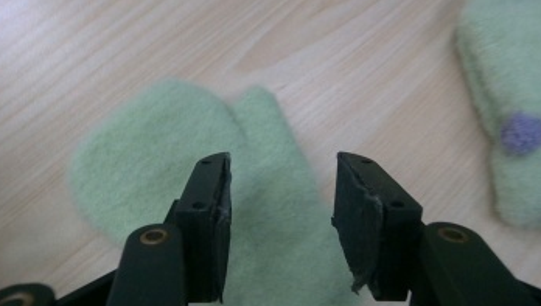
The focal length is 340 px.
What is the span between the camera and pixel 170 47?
0.167 metres

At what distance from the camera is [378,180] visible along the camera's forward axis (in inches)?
3.41

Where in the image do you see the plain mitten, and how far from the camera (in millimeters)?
[184,162], 126 millimeters

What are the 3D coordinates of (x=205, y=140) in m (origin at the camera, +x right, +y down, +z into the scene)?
(-0.025, -0.005, 0.130)

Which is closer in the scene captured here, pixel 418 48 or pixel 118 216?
pixel 118 216

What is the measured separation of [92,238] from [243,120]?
8.1cm

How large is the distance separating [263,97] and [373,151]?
0.056 metres

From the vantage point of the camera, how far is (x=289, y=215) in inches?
5.31

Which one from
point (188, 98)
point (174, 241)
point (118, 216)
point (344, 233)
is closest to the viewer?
point (174, 241)

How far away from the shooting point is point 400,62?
166 millimetres

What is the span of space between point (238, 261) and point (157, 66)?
0.102m

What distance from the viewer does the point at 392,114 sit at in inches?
6.22

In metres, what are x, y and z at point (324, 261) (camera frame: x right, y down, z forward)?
(0.019, 0.039, 0.122)

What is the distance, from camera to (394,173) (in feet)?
0.489

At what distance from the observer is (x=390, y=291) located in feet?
0.254

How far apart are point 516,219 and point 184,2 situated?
0.182 m

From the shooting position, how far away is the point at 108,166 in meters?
0.133

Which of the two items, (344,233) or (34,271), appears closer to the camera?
(344,233)
